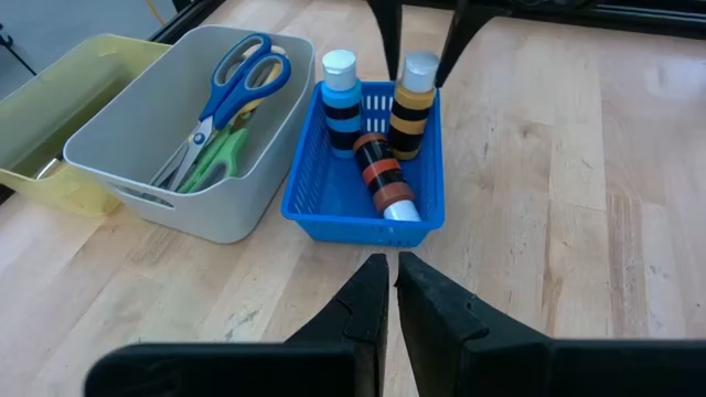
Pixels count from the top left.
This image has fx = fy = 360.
> After the wrist spins the camera 360 degrees about its viewing axis, where does the blue-handled scissors at (238,82) appear, left or right?
A. left B. right
A.
> Camera's-eye view: which sideways move, right or left, would carry the gripper clear of the blue-handled scissors at (238,82)?
A. right B. left
A.
